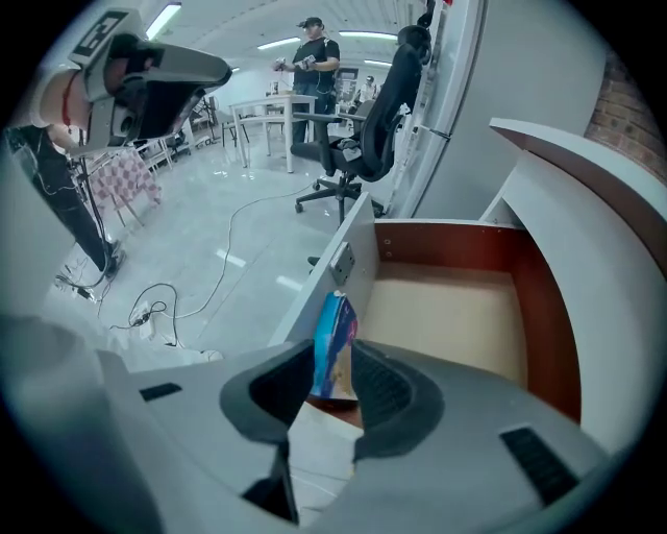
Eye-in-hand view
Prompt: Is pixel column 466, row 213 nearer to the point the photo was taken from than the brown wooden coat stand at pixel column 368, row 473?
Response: no brown wooden coat stand visible

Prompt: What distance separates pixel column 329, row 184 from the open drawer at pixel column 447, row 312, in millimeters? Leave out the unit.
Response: 1241

